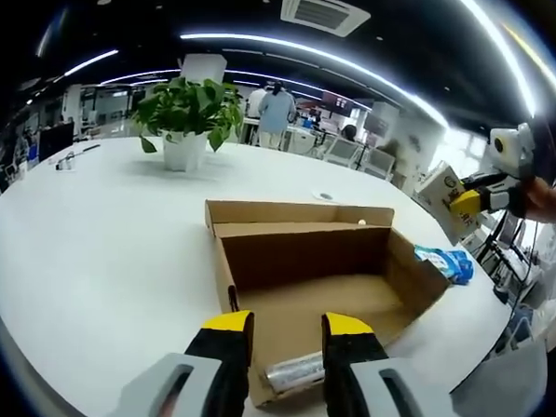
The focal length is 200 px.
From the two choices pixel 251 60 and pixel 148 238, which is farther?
pixel 251 60

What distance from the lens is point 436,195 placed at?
19.6cm

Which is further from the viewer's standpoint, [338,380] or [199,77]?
[199,77]

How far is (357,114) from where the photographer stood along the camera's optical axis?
197.36 inches

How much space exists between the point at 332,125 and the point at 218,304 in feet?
11.132

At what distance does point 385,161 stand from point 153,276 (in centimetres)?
318.6

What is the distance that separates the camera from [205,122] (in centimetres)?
48.1

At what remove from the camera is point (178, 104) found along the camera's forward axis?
41.8cm

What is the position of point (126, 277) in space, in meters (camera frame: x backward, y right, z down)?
(-0.200, -0.213, 0.090)

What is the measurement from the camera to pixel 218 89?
0.440 metres

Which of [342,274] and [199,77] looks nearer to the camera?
[342,274]

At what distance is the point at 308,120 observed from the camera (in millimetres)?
4946

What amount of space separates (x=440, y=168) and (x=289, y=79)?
19.866ft

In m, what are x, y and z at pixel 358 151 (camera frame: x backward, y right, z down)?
(-2.621, 1.156, -0.854)

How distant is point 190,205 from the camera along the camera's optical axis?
1.306ft

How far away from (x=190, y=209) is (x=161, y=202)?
78mm

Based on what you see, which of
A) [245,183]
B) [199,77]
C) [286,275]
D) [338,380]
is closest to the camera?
[338,380]

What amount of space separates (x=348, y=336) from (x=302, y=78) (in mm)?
6191

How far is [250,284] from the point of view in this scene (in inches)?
9.52

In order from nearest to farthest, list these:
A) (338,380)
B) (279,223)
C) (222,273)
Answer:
(338,380)
(222,273)
(279,223)

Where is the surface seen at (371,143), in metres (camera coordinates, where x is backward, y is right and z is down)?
(-3.268, 1.731, -1.250)

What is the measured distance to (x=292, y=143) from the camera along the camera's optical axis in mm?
3015

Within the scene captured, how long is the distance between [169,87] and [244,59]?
532.0 cm
